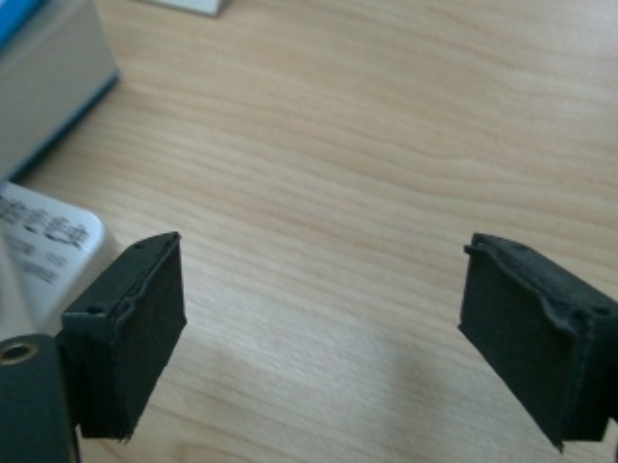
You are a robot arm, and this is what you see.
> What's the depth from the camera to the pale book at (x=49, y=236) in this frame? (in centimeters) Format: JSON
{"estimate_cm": 12.9}
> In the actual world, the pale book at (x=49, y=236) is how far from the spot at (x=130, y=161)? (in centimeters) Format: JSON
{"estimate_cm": 4.4}
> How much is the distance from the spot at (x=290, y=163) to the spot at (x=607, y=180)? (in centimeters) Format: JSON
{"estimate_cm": 11.8}
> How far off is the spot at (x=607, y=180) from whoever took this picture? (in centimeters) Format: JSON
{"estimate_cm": 16.1}
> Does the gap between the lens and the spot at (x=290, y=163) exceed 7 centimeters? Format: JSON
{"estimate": true}
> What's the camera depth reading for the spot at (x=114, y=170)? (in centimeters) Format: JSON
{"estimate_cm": 15.7}
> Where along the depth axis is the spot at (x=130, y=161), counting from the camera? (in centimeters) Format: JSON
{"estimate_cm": 15.9}
